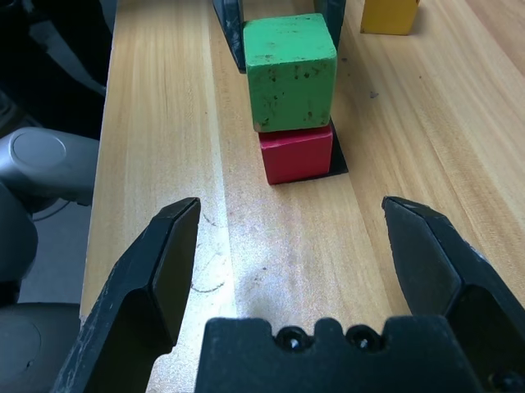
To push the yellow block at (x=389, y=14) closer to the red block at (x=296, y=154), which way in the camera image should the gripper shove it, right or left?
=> Left
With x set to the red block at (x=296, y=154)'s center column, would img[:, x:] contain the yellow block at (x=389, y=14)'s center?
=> Yes
